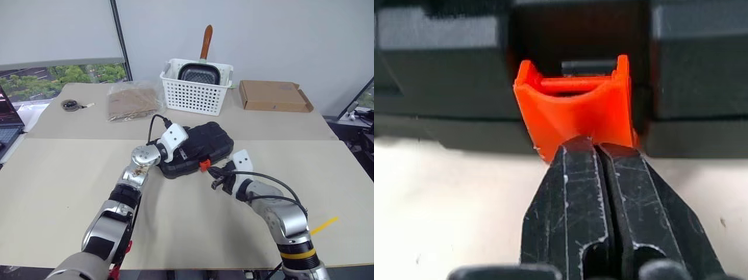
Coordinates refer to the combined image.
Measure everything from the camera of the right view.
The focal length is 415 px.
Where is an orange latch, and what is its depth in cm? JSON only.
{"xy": [573, 101], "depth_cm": 10.7}
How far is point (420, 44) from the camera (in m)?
0.11
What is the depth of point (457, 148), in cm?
15.6
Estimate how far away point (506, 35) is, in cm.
10.5
